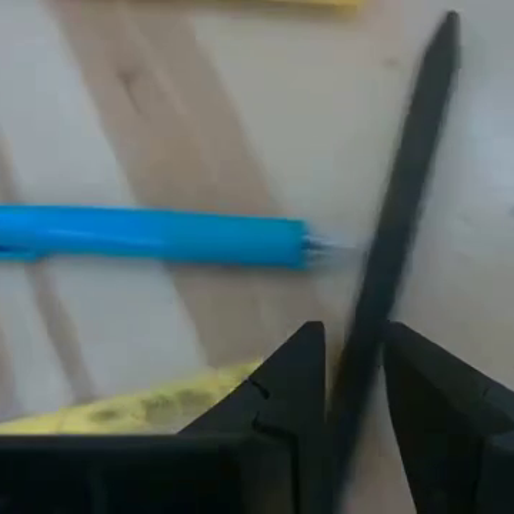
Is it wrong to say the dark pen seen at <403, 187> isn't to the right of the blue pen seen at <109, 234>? yes
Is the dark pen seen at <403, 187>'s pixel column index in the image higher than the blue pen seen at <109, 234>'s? yes
